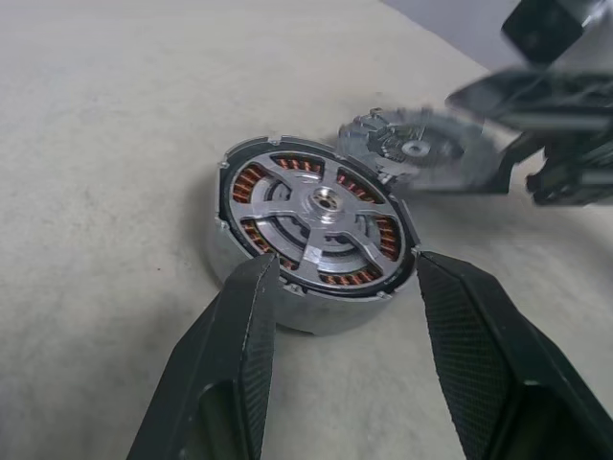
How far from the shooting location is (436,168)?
20.7 centimetres

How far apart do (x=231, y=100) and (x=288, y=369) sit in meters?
0.181

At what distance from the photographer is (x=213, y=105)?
0.235m

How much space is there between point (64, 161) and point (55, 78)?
0.225 feet

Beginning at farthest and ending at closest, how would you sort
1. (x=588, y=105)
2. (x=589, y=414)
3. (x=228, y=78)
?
(x=228, y=78) → (x=588, y=105) → (x=589, y=414)

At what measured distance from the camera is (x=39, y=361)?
0.111 metres

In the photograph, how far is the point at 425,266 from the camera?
0.330 ft

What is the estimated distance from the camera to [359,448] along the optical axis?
12.2cm

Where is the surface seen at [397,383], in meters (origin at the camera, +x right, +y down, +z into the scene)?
(0.034, 0.058, 0.142)

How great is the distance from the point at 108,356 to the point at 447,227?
0.588 ft

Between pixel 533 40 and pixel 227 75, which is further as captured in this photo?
pixel 227 75

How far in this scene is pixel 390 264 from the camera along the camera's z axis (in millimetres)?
154

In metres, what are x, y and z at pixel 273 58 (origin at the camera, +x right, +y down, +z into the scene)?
(-0.028, -0.142, 0.310)

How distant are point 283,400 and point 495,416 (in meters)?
0.078

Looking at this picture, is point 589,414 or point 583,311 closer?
point 589,414

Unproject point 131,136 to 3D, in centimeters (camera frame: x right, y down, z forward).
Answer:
(-9.0, -4.9, 19.2)

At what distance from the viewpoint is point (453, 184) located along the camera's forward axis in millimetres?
200

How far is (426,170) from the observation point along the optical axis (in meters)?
0.205

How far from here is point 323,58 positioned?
347 millimetres

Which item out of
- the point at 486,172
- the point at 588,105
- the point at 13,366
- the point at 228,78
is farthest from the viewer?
the point at 228,78

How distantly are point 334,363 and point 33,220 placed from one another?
126mm

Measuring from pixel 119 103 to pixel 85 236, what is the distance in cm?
9.7

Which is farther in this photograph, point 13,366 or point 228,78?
point 228,78
